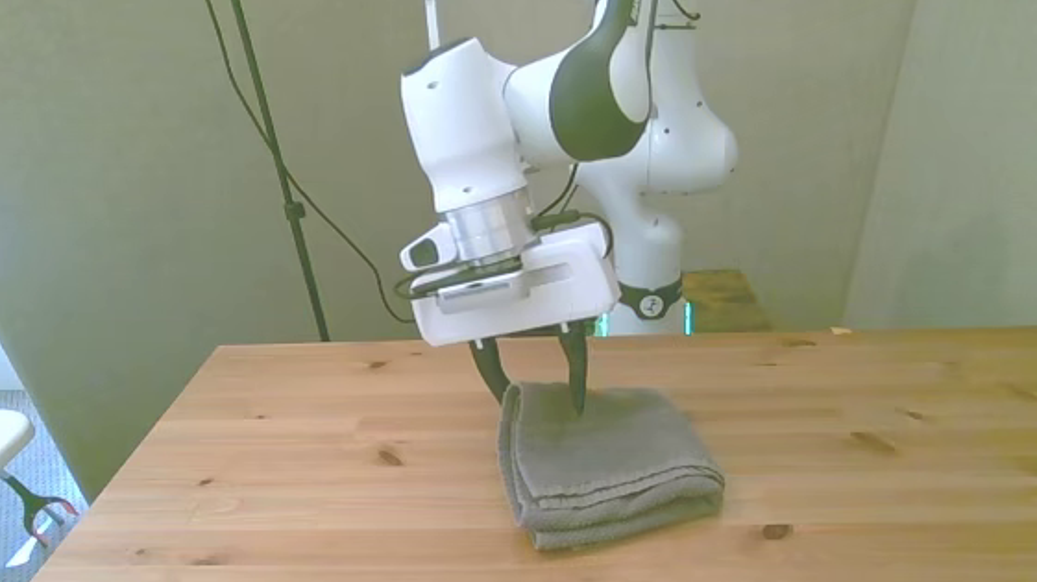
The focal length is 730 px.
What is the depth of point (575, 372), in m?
0.699
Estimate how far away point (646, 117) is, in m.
0.634
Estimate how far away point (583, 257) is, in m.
0.641
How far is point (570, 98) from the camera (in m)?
0.602
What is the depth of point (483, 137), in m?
0.612
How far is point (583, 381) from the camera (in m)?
0.710
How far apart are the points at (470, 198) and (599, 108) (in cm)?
13.0
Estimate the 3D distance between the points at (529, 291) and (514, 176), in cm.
10.1
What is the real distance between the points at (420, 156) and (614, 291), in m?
0.206
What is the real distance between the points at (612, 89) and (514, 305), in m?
0.204
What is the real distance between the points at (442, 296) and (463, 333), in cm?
4.0
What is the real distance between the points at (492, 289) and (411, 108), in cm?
17.1
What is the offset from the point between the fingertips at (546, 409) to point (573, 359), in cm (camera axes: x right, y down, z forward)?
2.6, -4.8, -4.6
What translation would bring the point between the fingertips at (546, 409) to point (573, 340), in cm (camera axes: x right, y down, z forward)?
2.5, -6.5, -5.4
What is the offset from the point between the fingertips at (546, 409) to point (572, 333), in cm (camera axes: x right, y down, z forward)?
2.4, -7.2, -5.6
